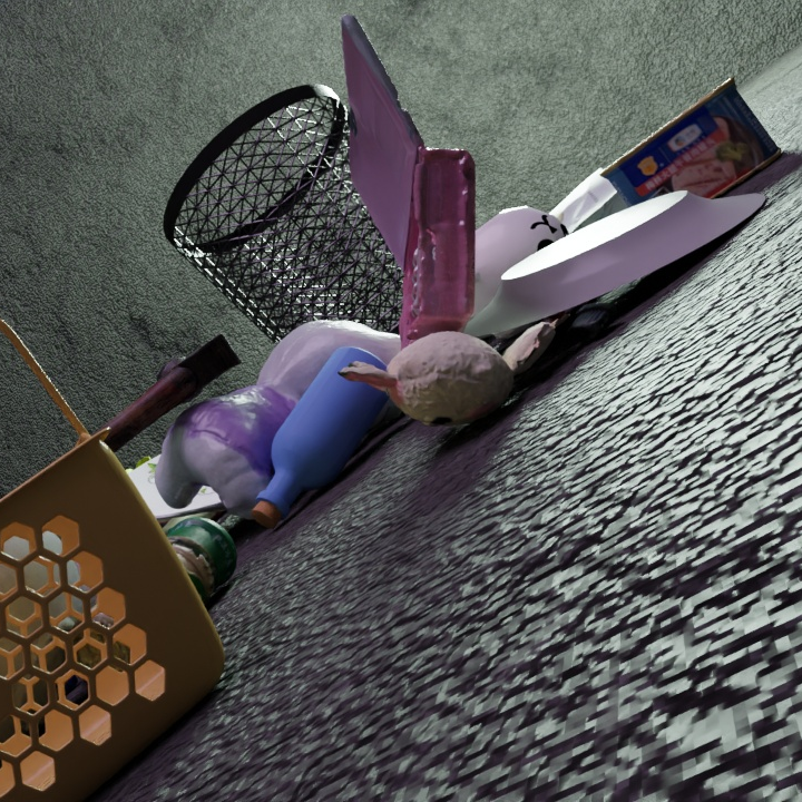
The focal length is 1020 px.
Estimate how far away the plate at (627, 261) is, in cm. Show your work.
Opposite edges: (465, 329), (764, 198)
Real size ≈ 18.2 cm
Size in the image = √((764 − 465)² + (329 − 198)²) = 326 px
Depth = focal length × real size / size in the image = 1020 × 18.2 / 326 = 56.9 cm
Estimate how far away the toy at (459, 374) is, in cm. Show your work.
Opposite edges: (338, 371), (546, 349)
Real size ≈ 10.0 cm
Size in the image = √((546 − 338)² + (371 − 349)²) = 209 px
Depth = focal length × real size / size in the image = 1020 × 10.0 / 209 = 48.8 cm
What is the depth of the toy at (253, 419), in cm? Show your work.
Opposite edges: (344, 321), (175, 507)
Real size ≈ 18.5 cm
Size in the image = √((344 − 175)² + (507 − 321)²) = 251 px
Depth = focal length × real size / size in the image = 1020 × 18.5 / 251 = 75.2 cm
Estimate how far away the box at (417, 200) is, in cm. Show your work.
Opposite edges: (349, 14), (446, 332)
Real size ≈ 20.0 cm
Size in the image = √((446 − 349)² + (332 − 14)²) = 332 px
Depth = focal length × real size / size in the image = 1020 × 20.0 / 332 = 61.4 cm
